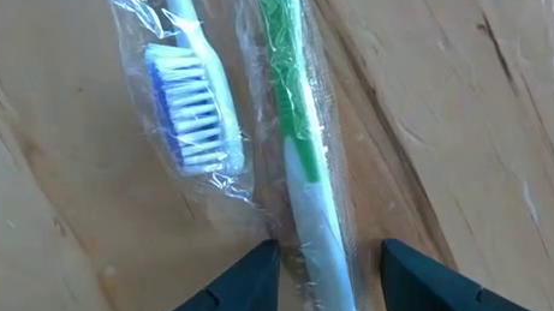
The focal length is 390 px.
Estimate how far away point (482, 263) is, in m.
0.10
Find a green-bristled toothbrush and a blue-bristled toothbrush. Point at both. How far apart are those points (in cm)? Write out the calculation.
Green-bristled toothbrush: at (308, 175), depth: about 8.5 cm
Blue-bristled toothbrush: at (190, 85), depth: about 8.2 cm
Offset across the image: about 3.1 cm
Depth offset = 8.5 - 8.2 = 0.3 cm
Distance = sqrt(offset across the image^2 + depth offset^2) = sqrt(3.1^2 + 0.3^2) = 3.1 cm
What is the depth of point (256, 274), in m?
0.08
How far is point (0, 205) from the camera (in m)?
0.09
